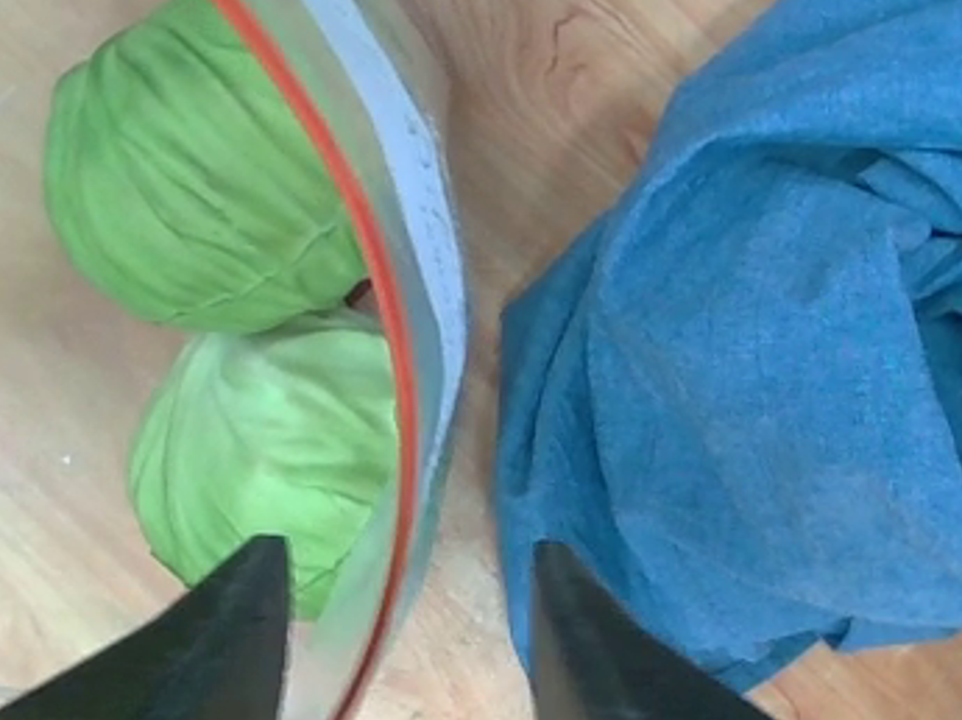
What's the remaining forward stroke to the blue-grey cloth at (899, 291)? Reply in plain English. Along where the gripper points, the separation between its tips and the blue-grey cloth at (899, 291) is 4.0 in.
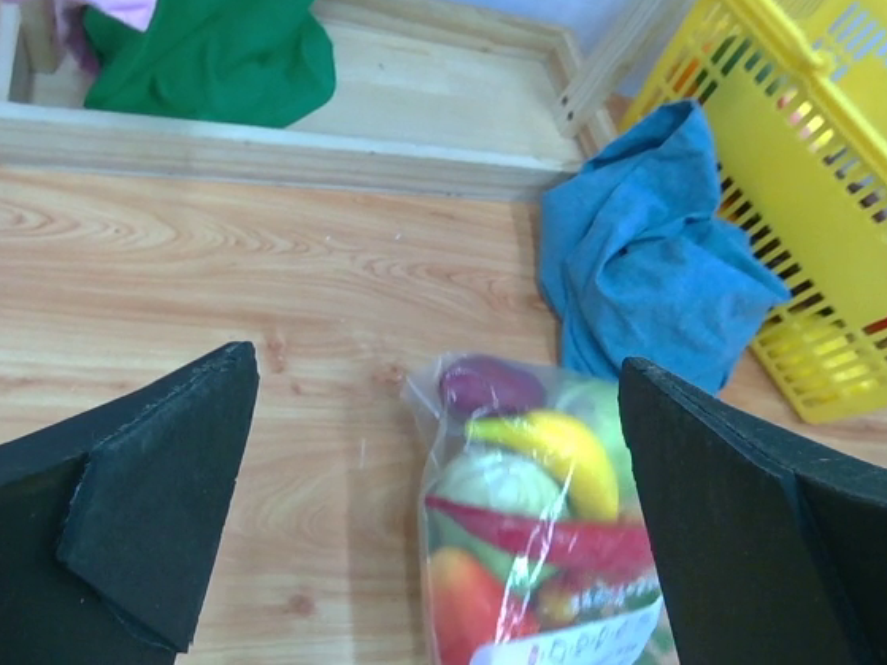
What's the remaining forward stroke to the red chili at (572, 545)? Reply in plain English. Along where the gripper points, the separation between its tips and the red chili at (572, 545) is 1.3 in.
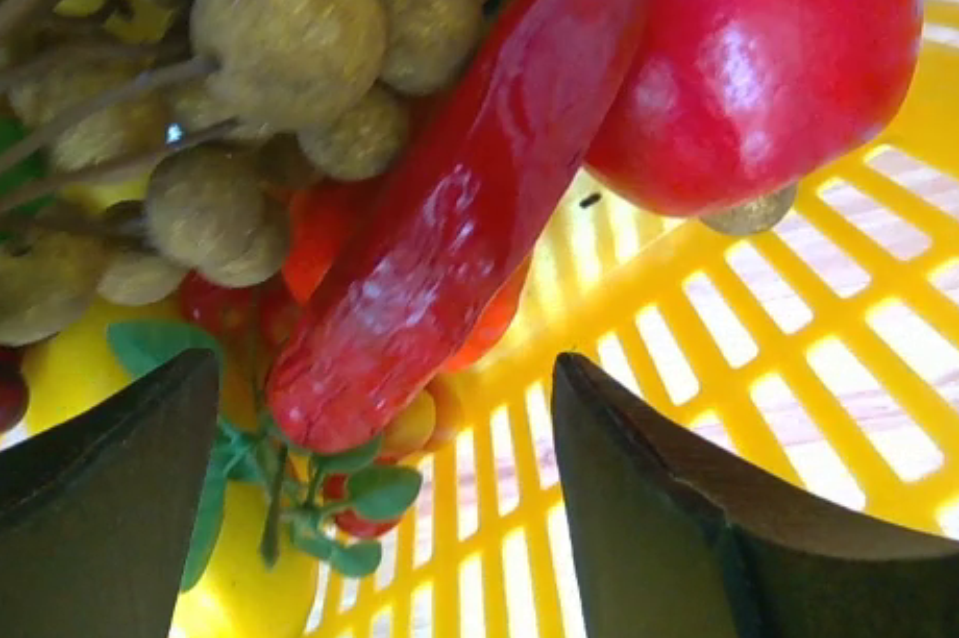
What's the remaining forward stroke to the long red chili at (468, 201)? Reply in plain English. Along where the gripper points, the separation between its tips and the long red chili at (468, 201) is 0.8 in.
